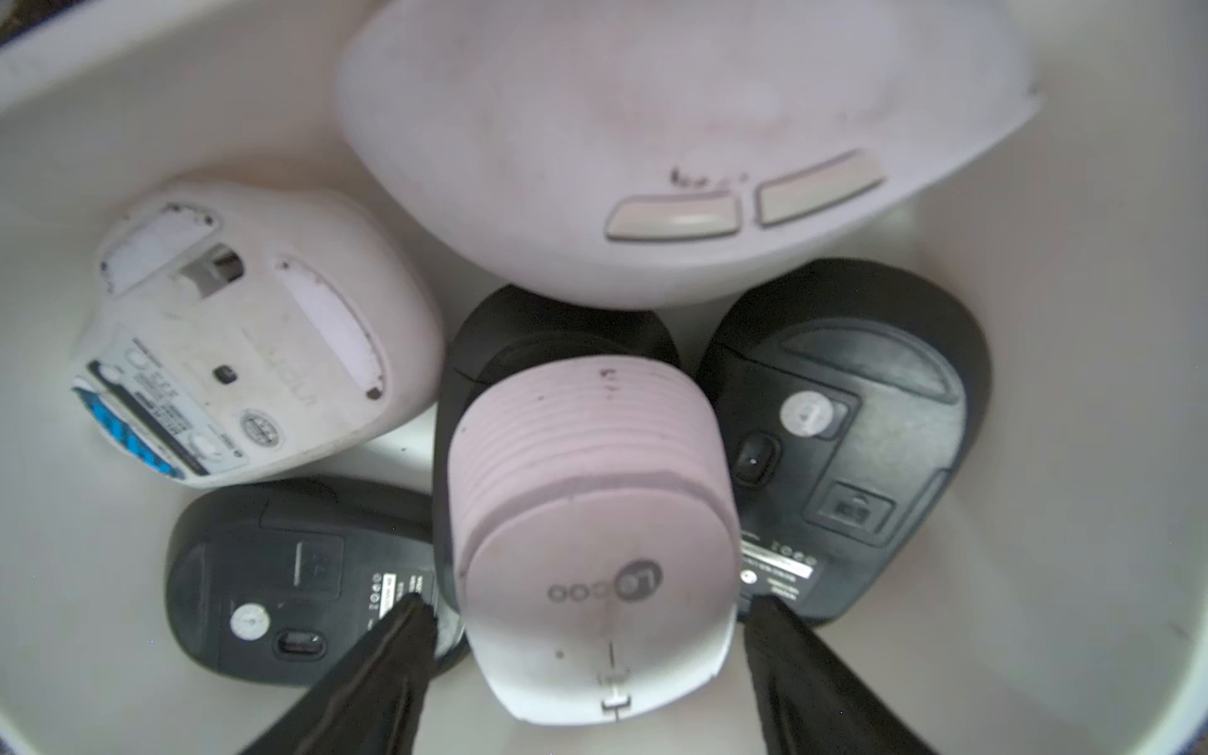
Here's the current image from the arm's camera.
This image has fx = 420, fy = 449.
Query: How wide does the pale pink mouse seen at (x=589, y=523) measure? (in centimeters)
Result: Approximately 5.3 centimeters.
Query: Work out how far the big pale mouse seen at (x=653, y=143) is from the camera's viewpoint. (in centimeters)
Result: Approximately 5.4 centimeters.
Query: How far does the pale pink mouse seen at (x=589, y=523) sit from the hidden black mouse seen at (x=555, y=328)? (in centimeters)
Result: Approximately 3.7 centimeters.
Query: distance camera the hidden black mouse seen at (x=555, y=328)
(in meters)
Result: Approximately 0.089 meters.
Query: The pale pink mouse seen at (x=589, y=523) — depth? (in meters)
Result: Approximately 0.073 meters.
